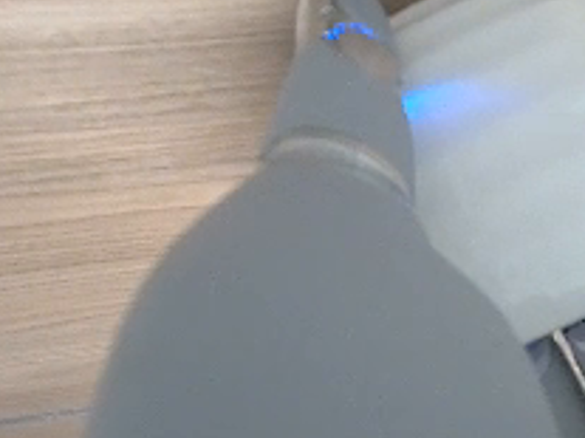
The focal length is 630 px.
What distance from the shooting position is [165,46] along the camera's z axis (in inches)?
7.72

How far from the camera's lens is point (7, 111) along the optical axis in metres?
0.221

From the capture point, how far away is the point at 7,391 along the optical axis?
45.4 cm

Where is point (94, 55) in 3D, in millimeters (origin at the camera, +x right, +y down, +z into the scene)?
(-48, -38, 200)

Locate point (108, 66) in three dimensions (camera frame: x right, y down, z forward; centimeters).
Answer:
(-4.6, -3.6, 20.4)

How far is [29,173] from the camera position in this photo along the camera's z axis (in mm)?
248

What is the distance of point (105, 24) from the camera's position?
0.627 feet

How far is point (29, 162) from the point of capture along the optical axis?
0.794 ft

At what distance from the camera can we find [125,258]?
0.305m

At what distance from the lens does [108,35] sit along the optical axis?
0.635 feet

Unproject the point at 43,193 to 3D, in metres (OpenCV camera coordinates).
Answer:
(-0.081, -0.005, 0.258)

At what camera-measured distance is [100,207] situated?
0.878ft
